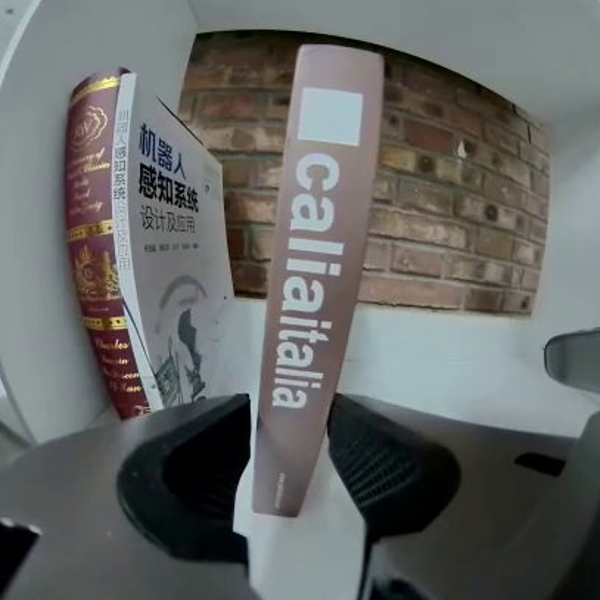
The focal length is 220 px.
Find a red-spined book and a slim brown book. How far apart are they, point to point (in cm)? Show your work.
Red-spined book: at (99, 260), depth ≈ 11.2 cm
Slim brown book: at (305, 274), depth ≈ 7.5 cm
Difference in the image plane ≈ 12.0 cm
Depth difference = 11.2 - 7.5 = 3.7 cm
Distance = sqrt(difference in the image plane^2 + depth difference^2) = sqrt(12.0^2 + 3.7^2) = 12.6 cm
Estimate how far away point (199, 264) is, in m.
0.202
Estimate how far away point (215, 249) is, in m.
0.247
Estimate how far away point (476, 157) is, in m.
0.324
